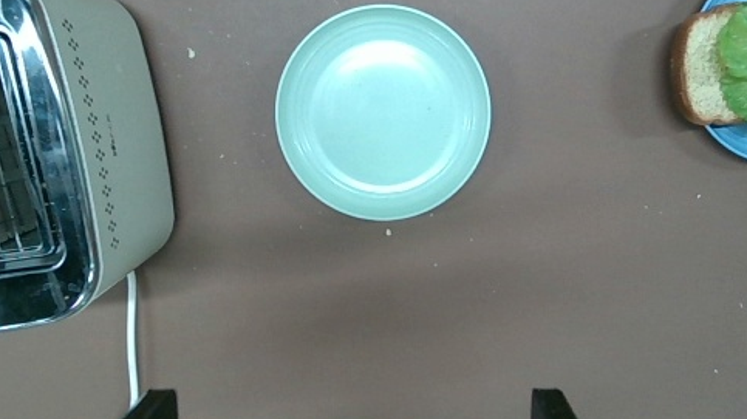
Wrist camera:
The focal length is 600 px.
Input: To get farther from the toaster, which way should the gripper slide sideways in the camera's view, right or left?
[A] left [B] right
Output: [B] right
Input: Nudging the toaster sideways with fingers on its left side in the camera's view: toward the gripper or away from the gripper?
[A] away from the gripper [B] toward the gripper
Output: [B] toward the gripper
